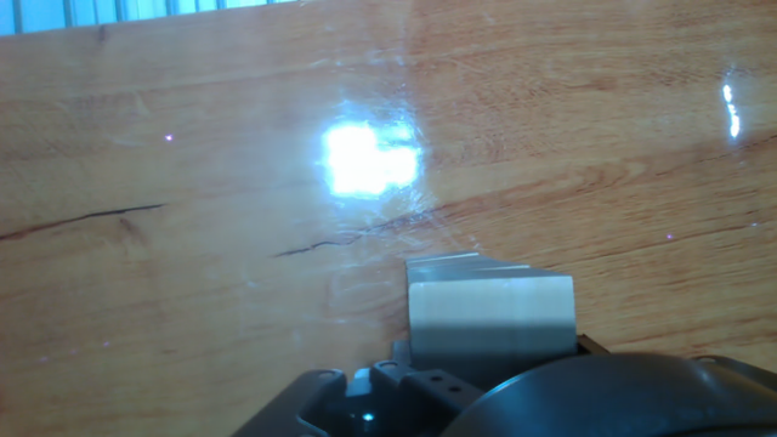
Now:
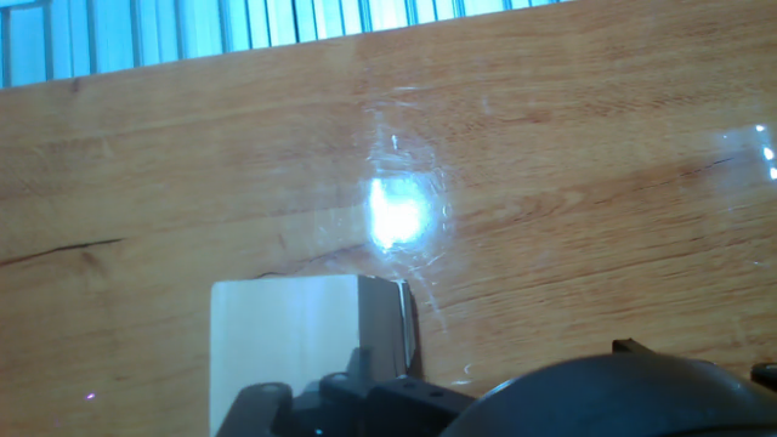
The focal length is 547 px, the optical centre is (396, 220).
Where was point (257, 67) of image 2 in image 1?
[307, 20]
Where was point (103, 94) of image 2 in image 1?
[134, 44]
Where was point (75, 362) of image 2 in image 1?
[118, 335]
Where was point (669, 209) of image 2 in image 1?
[727, 182]
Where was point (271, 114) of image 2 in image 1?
[323, 73]
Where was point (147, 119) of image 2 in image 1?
[186, 74]
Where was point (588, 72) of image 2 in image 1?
[654, 38]
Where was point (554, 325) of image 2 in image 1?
[612, 296]
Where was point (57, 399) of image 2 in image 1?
[99, 374]
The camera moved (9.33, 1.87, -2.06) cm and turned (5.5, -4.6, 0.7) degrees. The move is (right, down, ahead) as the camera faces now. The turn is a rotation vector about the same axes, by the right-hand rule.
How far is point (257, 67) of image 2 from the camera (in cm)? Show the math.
In image 1: (307, 20)
Lens distortion: small
Without the rotation = (307, 20) rotated by (-5.5, 4.6, -0.7) degrees = (352, 80)
Disparity in x = 352 − 257 = 95 px
Pixels from centre = 352 − 396 = -44 px
Depth = (focal length × move right − pixels from centre × move ahead) ÷ disparity = (547 × 9.33 − (-44) × (-2.06)) ÷ 95 = (5103.51 − 90.64) ÷ 95 = 5012.87 ÷ 95 = 52.8 cm
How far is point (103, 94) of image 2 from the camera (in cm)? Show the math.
In image 1: (134, 44)
Lens distortion: small
Without the rotation = (134, 44) rotated by (-5.5, 4.6, -0.7) degrees = (190, 108)
Disparity in x = 190 − 103 = 87 px
Pixels from centre = 190 − 396 = -206 px
Depth = (focal length × move right − pixels from centre × move ahead) ÷ disparity = (547 × 9.33 − (-206) × (-2.06)) ÷ 87 = (5103.51 − 424.36) ÷ 87 = 4679.15 ÷ 87 = 53.8 cm
